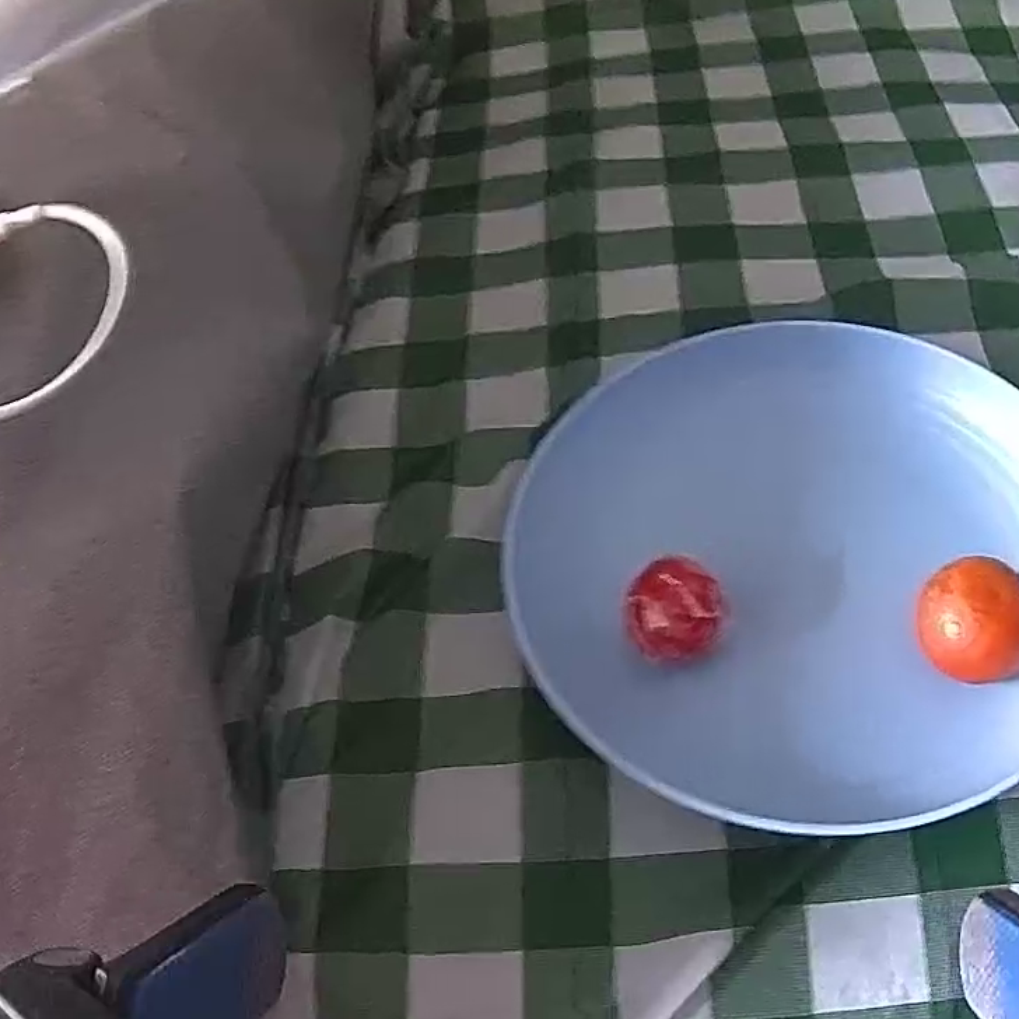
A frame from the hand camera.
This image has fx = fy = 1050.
Judging by true size rather than image size, which is smaller: the light blue plate at <811, 459> or the large orange fruit at <974, 612>? the large orange fruit
Which way must the large orange fruit at <974, 612> move to reach the red fruit at <678, 605>, left or right? left
Considering only width, is the red fruit at <678, 605> narrow enough to pass between fingers opened to 20 mm? no
